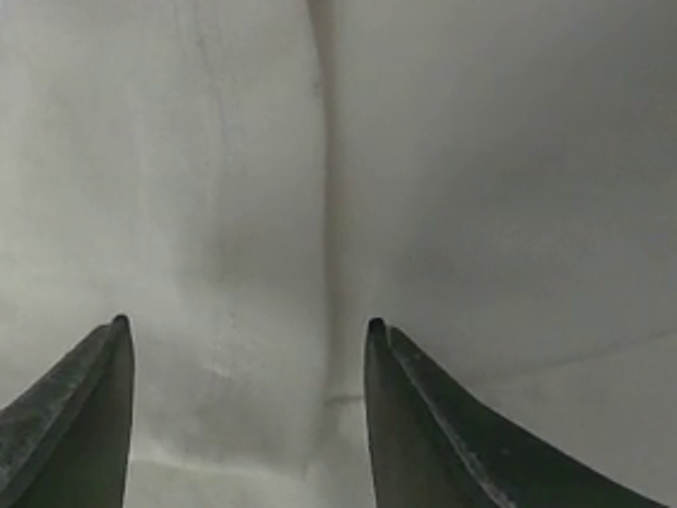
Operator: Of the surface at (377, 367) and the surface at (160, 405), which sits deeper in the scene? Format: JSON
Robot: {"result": "surface at (160, 405)"}
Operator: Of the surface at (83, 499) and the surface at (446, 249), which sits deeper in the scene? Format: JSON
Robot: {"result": "surface at (446, 249)"}
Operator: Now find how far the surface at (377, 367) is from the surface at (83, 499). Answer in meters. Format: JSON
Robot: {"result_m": 0.05}
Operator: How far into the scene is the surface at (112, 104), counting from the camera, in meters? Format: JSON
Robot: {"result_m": 0.16}
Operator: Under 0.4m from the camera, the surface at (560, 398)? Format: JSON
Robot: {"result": true}
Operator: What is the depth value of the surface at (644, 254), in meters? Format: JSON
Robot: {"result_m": 0.14}
